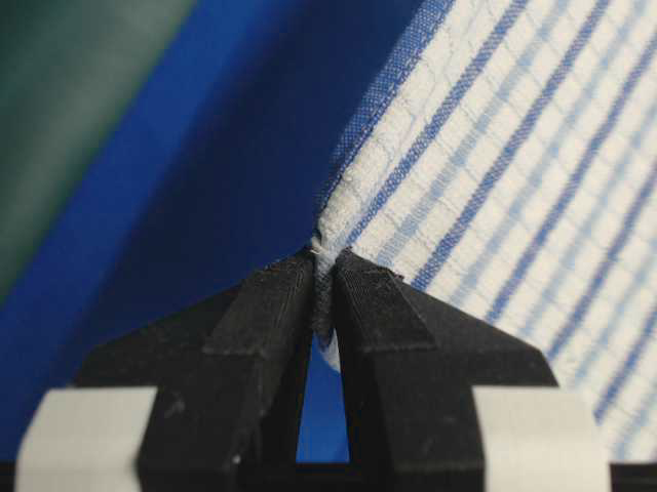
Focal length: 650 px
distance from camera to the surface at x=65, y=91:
9.4 inches
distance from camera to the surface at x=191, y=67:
10.3 inches
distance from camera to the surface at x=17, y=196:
9.2 inches
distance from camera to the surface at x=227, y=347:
3.7 inches
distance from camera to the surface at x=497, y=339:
3.7 inches
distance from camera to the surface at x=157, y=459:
2.7 inches
